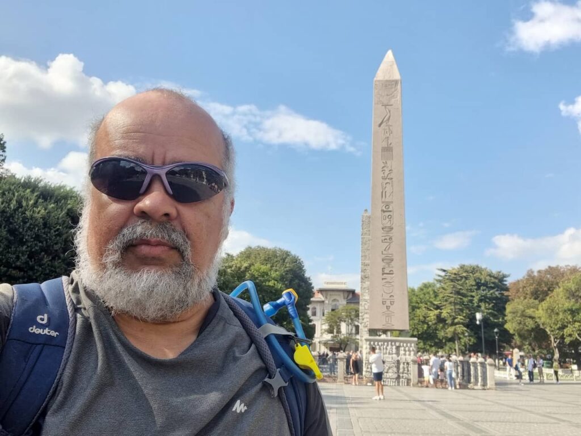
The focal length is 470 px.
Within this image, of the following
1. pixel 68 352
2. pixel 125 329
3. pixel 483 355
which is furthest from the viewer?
pixel 483 355

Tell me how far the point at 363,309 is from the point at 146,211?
2853 cm

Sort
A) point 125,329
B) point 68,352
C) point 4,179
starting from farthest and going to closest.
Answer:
point 4,179, point 125,329, point 68,352

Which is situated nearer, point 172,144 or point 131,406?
point 131,406

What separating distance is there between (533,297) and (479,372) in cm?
3032

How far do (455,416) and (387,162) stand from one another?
10.0 m

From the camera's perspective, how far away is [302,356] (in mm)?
1296

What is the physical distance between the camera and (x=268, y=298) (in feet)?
116

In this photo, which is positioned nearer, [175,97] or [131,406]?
[131,406]

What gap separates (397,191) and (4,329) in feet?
57.1

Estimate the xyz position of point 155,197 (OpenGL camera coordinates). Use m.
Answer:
(-0.35, 0.05, -1.22)

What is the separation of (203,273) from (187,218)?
17 centimetres

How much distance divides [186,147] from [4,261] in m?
9.91

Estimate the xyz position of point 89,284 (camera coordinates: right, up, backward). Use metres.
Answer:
(-0.53, -0.17, -1.22)

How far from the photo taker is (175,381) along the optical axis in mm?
1131

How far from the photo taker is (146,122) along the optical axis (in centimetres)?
130

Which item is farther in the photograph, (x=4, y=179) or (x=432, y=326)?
(x=432, y=326)

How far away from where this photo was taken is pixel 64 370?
102 centimetres

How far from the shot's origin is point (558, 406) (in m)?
13.8

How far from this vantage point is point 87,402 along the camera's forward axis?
1.01 m

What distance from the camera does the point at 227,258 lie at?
40.1 m

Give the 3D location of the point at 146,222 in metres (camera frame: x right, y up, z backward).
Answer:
(-0.37, -0.01, -1.21)

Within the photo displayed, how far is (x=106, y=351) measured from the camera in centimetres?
112
